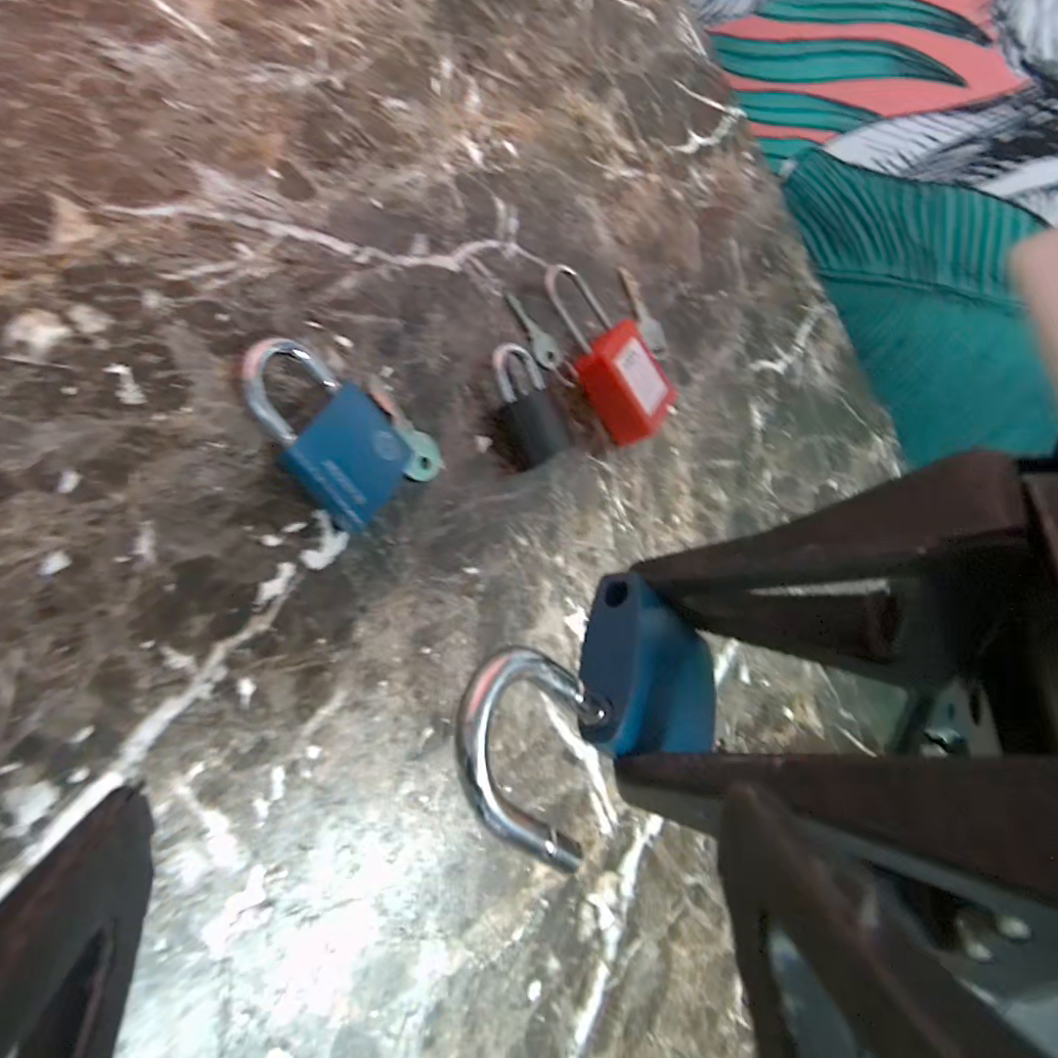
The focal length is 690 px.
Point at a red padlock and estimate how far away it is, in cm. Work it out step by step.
Position in the image: (622, 379)
Opposite edges: (555, 265), (654, 432)
Span in pixels = sqrt((654 - 555)**2 + (432 - 265)**2) = 194 px
Real span ~ 9.5 cm
Depth = focal length * real span / span in pixels = 690 * 9.5 / 194 = 33.8 cm
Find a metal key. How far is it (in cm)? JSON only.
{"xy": [424, 451], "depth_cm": 25.9}
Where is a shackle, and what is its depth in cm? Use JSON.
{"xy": [267, 349], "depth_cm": 22.2}
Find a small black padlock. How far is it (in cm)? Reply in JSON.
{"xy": [533, 421], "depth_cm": 29.0}
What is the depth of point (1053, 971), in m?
0.110
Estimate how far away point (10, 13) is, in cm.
21.2
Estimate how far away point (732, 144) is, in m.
0.564
